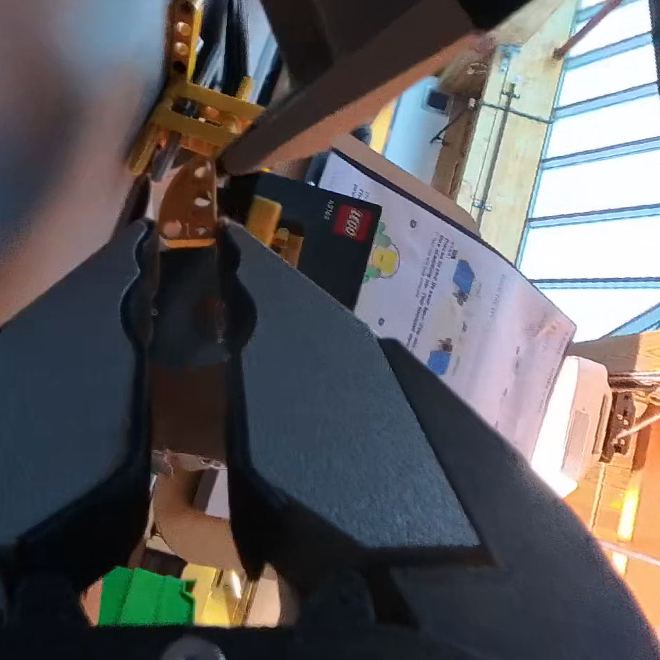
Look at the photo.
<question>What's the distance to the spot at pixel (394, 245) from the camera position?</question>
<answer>around 49 centimetres</answer>
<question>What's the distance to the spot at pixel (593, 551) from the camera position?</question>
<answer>around 8 centimetres</answer>
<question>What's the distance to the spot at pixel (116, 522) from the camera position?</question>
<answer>around 7 centimetres</answer>
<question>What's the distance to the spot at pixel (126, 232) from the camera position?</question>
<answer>around 12 centimetres</answer>
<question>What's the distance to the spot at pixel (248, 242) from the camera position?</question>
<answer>around 12 centimetres</answer>
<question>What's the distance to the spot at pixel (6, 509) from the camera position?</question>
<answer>around 6 centimetres</answer>
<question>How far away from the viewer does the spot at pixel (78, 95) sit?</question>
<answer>around 12 centimetres</answer>
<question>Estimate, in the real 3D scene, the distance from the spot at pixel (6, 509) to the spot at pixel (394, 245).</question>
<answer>around 45 centimetres</answer>
